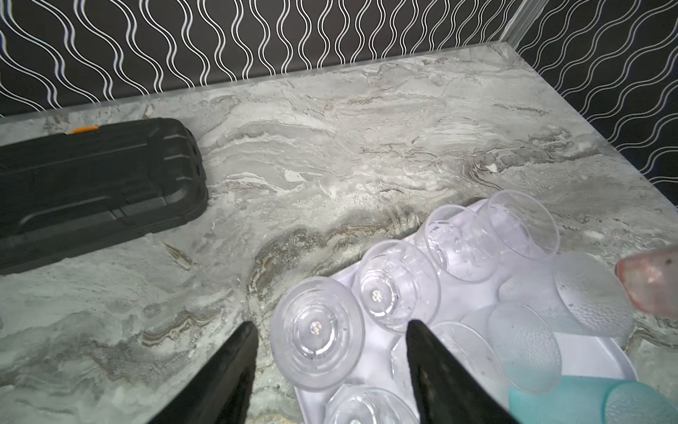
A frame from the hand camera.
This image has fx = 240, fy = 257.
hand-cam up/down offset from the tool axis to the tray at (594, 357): Down: 21.5 cm.
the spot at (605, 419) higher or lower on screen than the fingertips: Lower.
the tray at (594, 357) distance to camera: 30.2 cm.
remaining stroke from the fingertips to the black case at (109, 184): 19.1 cm.
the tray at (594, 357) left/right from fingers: Right: 33.2 cm.
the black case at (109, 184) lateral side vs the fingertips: Left.
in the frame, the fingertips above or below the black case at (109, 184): Below.
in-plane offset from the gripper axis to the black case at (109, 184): Left: 26.0 cm, then down: 2.1 cm.
